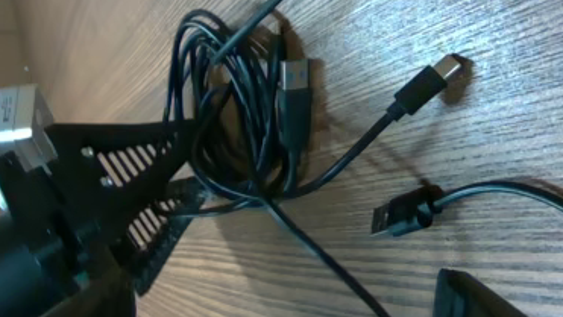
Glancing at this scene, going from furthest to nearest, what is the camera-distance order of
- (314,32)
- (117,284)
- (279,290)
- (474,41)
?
(279,290) > (314,32) > (474,41) > (117,284)

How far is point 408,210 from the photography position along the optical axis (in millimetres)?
180

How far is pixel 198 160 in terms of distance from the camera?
0.873 feet

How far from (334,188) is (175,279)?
0.247 meters

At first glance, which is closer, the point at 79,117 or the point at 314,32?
the point at 314,32

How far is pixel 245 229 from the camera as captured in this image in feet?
0.992

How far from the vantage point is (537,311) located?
15.4 cm

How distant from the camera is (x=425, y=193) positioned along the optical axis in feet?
0.579

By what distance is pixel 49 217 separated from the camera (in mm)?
221

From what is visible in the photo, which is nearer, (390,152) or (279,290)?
(390,152)

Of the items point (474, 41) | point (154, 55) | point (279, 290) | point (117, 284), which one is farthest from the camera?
point (154, 55)

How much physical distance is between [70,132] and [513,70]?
200 millimetres

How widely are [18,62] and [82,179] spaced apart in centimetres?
73.4

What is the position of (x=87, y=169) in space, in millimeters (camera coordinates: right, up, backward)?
(-91, -5, -234)

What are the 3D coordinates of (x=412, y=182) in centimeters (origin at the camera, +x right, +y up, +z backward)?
(4.9, -0.9, -18.4)

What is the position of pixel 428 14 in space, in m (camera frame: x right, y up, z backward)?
(0.049, 0.048, -0.160)

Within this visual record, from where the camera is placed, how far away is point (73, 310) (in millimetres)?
76

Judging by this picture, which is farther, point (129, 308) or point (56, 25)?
point (56, 25)

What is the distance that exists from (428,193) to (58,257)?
159 mm

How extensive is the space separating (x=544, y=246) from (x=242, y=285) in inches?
8.23

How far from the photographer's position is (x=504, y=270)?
0.527 ft

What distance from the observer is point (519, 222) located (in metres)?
0.152

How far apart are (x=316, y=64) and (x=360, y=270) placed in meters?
0.092
